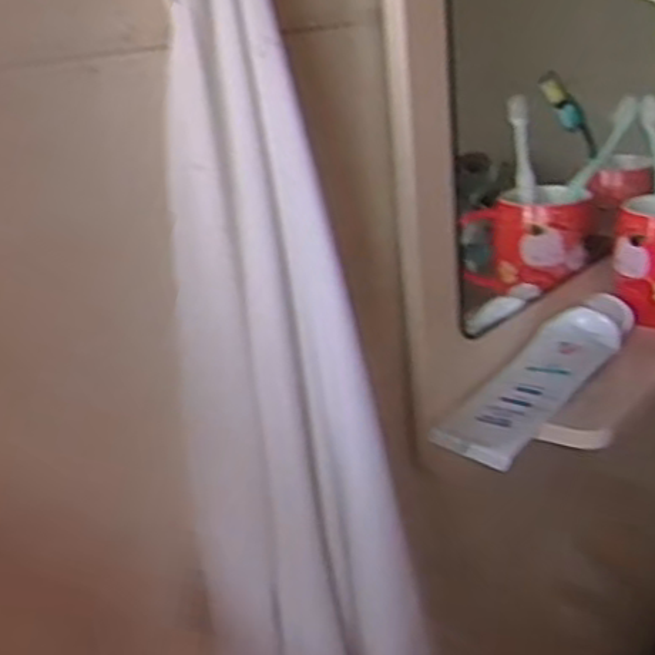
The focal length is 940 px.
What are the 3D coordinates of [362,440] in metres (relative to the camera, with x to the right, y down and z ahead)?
(0.016, 0.052, 0.427)

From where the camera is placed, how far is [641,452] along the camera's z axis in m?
1.32

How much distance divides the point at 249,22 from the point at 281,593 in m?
0.26

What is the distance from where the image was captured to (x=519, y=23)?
3.463 ft

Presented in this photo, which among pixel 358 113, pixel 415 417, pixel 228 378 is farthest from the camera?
pixel 415 417

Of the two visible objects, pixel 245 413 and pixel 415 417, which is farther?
pixel 415 417

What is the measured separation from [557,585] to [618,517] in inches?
7.15

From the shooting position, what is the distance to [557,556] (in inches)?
56.46

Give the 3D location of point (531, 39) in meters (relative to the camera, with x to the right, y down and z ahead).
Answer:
(0.230, -0.321, 1.052)

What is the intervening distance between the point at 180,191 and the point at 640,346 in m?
0.42

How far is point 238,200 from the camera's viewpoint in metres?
0.40

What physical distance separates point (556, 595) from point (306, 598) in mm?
1094

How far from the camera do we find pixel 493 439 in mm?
563

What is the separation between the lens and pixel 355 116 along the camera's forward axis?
1.717ft

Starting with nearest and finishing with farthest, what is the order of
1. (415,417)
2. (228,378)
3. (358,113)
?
(228,378)
(358,113)
(415,417)

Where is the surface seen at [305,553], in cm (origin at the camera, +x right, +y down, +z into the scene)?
(-1.0, 10.6, 43.6)

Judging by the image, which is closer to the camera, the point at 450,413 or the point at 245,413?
the point at 245,413

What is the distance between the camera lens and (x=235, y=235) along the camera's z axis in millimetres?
403

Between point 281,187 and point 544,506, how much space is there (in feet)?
3.89

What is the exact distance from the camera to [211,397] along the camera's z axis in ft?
1.40

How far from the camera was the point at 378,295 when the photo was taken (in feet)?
1.82

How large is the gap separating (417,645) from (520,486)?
1.12m
